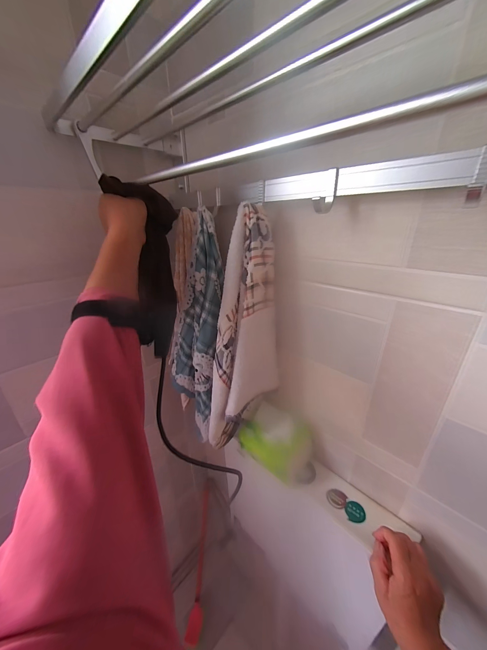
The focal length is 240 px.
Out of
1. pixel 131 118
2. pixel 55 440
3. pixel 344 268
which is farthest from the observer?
pixel 131 118

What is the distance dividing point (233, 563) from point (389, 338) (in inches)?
49.56

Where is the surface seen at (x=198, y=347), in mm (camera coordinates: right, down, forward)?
(-88, 44, 473)

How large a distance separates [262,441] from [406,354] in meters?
0.325

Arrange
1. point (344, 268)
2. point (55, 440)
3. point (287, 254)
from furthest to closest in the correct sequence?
point (287, 254) > point (344, 268) > point (55, 440)

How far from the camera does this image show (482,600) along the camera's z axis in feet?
1.243

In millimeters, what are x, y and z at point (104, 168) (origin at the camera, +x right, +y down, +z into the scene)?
(-271, -305, 464)

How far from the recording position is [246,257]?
15.17 inches

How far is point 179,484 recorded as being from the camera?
91.9 cm

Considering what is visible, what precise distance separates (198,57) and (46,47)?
273 mm

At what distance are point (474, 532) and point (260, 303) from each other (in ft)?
1.545

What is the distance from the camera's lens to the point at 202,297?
0.470 m

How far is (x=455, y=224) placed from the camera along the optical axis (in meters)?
0.261

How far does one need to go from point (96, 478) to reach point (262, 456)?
39.4 centimetres

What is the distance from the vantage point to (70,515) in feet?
0.488

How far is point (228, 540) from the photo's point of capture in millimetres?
1034

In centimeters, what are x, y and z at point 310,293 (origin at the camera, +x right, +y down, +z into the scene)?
(11.5, -5.3, 40.7)

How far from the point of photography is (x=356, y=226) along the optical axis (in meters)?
0.331

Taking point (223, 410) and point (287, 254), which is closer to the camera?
point (287, 254)

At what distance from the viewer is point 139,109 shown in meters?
0.475

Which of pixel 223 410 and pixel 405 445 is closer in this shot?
pixel 405 445

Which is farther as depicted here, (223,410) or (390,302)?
(223,410)

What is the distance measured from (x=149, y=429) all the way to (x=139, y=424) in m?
0.539
